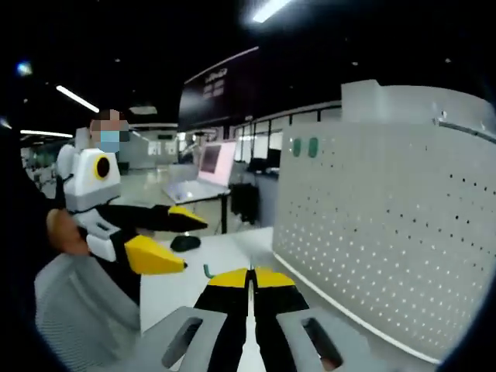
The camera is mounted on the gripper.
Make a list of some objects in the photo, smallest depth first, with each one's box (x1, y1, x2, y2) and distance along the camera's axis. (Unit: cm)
black computer mouse: [170, 236, 201, 252]; 44.3 cm
large black screen: [178, 48, 259, 132]; 61.9 cm
silver laptop: [165, 141, 236, 204]; 82.8 cm

